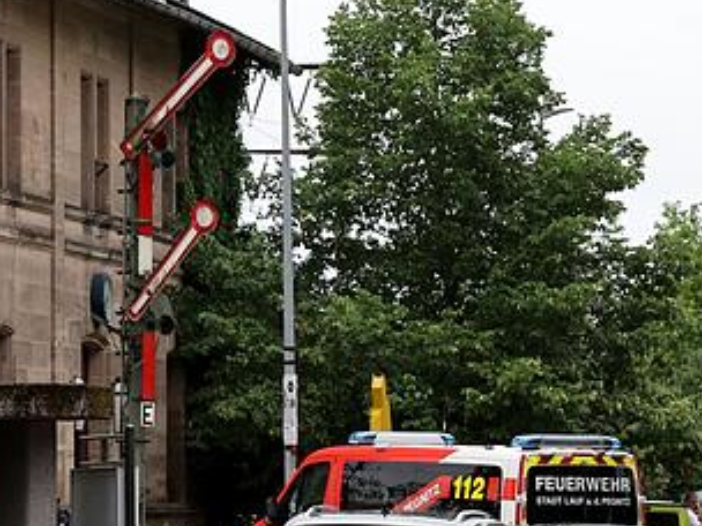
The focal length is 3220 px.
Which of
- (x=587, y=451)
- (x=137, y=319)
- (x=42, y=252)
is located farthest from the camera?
(x=42, y=252)

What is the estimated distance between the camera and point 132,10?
171 ft

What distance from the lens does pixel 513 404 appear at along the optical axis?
55.6m

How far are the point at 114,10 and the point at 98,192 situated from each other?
303 cm

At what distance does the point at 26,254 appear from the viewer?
46998mm

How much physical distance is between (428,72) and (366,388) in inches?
232

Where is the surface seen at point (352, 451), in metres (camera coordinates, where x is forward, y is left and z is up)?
(34.52, -0.01, -2.02)

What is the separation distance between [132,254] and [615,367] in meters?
27.6

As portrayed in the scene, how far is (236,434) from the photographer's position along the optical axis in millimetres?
54164

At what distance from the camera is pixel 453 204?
57.3 metres

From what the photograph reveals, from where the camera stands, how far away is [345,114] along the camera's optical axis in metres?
58.3

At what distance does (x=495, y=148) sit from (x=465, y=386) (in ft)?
15.2

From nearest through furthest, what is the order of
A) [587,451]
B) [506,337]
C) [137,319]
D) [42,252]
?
1. [137,319]
2. [587,451]
3. [42,252]
4. [506,337]

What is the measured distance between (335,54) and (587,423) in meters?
8.45

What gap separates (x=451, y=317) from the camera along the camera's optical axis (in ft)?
184

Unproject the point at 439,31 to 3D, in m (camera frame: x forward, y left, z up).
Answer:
(59.31, -1.63, 4.26)

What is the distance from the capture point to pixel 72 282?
48915 millimetres

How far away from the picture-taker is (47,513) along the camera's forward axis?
26760mm

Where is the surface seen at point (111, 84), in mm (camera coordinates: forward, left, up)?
(51318, 3809, 2854)

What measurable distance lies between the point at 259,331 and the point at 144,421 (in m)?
23.8

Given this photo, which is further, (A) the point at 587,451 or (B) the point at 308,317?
(B) the point at 308,317

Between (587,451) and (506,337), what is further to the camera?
(506,337)
